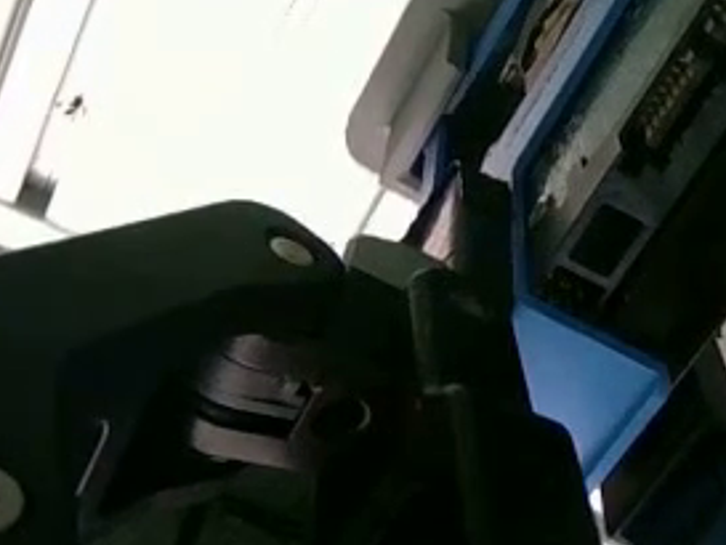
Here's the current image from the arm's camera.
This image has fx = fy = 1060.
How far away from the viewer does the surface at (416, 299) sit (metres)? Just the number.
0.117
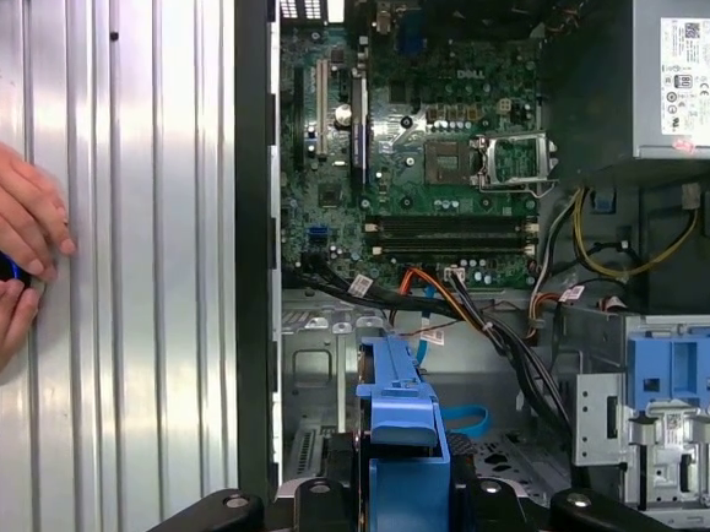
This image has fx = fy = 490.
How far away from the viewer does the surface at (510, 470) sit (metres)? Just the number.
0.407
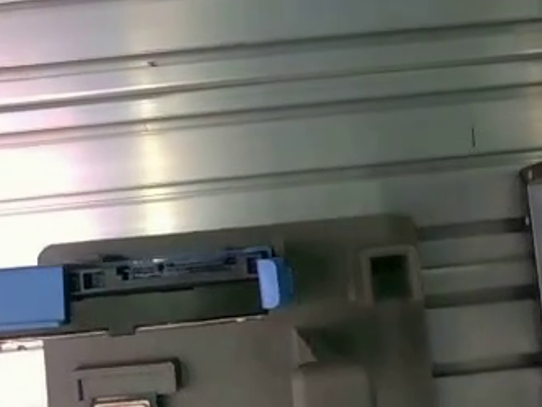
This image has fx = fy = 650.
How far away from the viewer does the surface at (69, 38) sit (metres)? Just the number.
0.388
